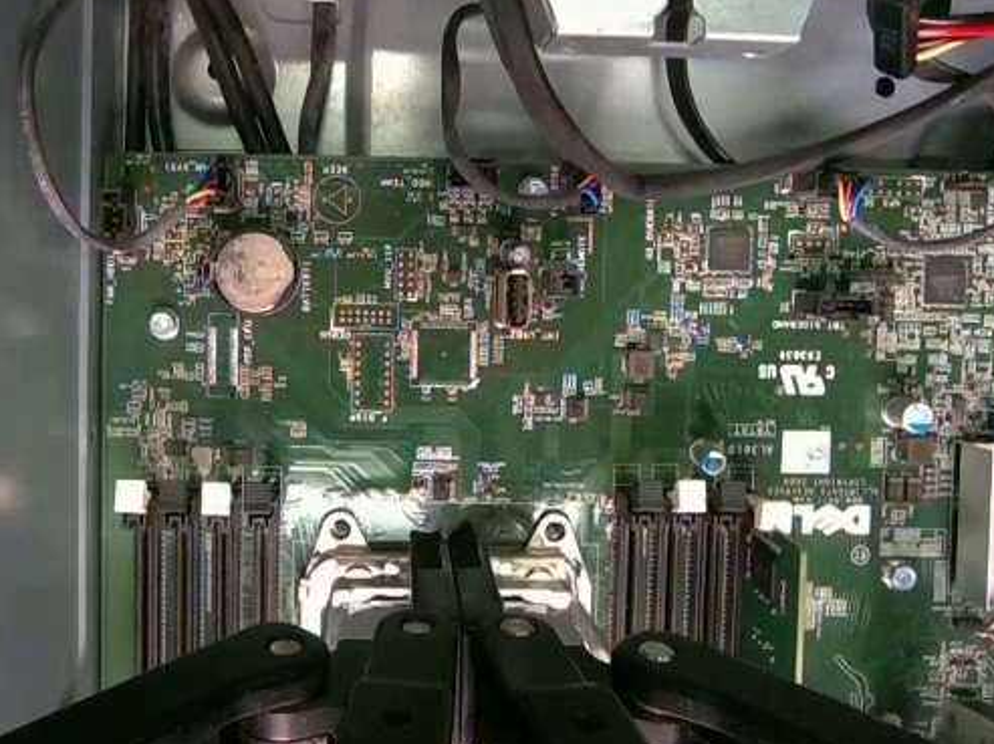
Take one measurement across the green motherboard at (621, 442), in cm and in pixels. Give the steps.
True size ≈ 22.4 cm
Edges: (105, 424), (956, 455)
Size in the image = √((956 - 105)² + (455 - 424)²) = 852 px
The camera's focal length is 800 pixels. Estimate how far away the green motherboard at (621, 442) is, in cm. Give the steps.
Depth = focal length × true size / size in the image = 800 × 22.4 / 852 = 21.0 cm
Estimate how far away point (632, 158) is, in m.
0.220
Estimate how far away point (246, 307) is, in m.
0.200
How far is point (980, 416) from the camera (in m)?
0.210
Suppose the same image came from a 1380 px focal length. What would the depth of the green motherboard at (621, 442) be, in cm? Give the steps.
Depth = focal length × true size / size in the image = 1380 × 22.4 / 852 = 36.3 cm
